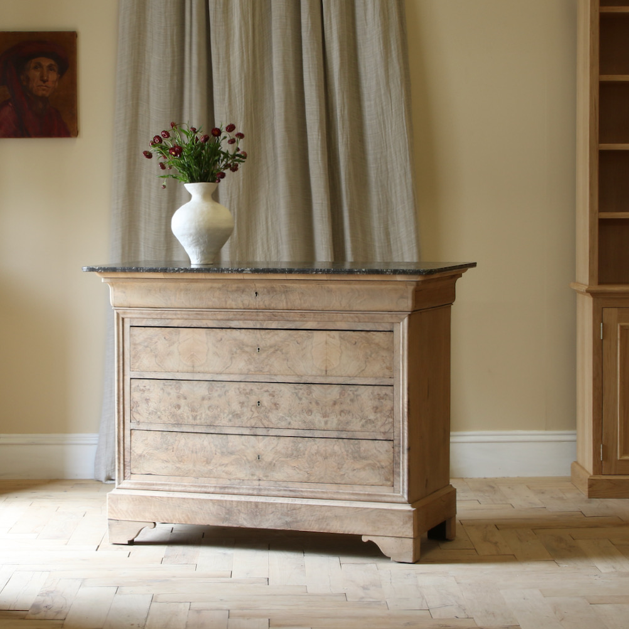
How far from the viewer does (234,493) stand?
279 centimetres

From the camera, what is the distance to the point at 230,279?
2.70 m

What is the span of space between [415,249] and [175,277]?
1193 mm

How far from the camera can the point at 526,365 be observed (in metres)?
3.79

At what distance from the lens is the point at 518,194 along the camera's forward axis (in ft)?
12.2

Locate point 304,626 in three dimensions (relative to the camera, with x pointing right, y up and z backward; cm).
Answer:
(-3, -81, -227)

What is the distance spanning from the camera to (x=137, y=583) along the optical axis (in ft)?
8.34

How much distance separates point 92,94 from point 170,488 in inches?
70.8

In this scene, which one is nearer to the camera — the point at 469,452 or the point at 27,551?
the point at 27,551

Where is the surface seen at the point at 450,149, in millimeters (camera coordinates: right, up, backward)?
(581, 709, -3698)

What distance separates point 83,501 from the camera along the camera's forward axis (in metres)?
3.37

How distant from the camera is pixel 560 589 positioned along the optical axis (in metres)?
2.53

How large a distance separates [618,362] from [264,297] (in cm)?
156

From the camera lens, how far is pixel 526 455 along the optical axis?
3.80m

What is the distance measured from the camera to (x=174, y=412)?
9.27 ft

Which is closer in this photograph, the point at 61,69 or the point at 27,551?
the point at 27,551

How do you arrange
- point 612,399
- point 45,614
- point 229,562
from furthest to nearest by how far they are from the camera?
point 612,399 → point 229,562 → point 45,614

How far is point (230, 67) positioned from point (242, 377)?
1.45 m

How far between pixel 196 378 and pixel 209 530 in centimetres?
60

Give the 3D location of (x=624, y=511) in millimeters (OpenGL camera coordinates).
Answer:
(1161, -737, -3295)

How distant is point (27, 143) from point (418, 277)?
2.00 meters

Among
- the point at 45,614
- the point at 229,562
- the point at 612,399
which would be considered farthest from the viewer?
the point at 612,399

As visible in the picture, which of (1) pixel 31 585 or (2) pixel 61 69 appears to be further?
(2) pixel 61 69
